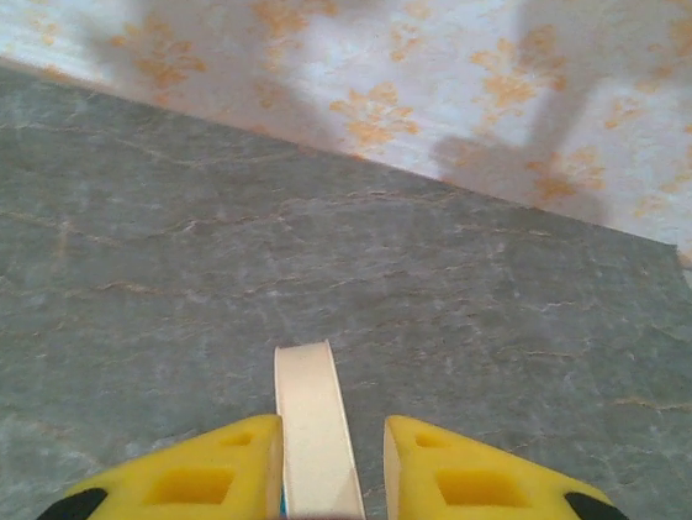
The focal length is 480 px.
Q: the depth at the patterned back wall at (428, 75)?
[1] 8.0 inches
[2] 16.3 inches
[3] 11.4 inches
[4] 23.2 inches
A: [3]
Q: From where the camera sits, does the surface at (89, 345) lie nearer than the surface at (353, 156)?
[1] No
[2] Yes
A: [2]
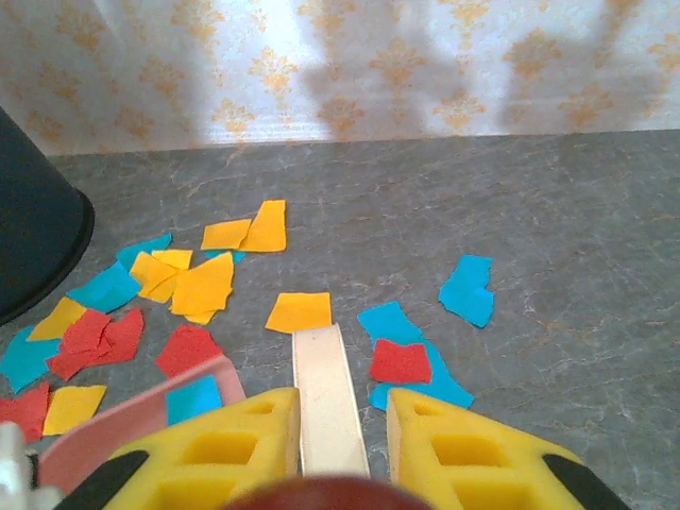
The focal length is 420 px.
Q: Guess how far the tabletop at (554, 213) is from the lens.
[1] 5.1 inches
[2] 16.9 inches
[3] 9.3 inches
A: [2]
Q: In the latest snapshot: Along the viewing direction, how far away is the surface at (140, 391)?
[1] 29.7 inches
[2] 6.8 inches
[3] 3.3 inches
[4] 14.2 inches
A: [4]
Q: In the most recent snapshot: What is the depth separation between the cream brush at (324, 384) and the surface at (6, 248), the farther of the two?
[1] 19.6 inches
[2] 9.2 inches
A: [2]
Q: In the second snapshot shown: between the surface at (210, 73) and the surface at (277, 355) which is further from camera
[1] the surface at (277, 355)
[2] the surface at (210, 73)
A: [2]
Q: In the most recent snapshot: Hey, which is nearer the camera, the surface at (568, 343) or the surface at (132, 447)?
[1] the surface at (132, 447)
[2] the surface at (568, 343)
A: [1]
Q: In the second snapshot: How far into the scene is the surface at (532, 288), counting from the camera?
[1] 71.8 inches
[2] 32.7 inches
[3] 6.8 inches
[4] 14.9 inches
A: [4]
